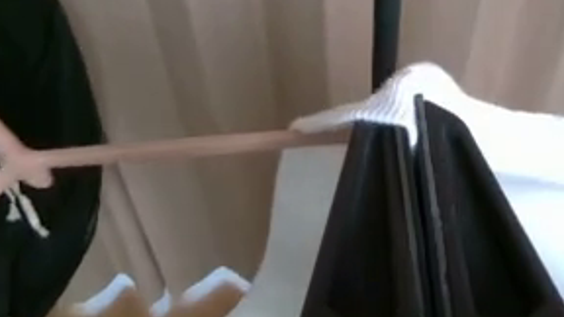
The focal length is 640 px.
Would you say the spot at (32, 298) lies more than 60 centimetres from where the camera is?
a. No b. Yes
b. Yes
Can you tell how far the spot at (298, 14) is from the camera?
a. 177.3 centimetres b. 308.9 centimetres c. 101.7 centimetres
c. 101.7 centimetres
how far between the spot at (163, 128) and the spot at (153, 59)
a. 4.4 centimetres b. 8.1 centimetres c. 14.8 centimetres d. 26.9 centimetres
c. 14.8 centimetres
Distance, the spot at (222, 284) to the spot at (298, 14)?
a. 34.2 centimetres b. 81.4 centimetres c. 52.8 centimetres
b. 81.4 centimetres
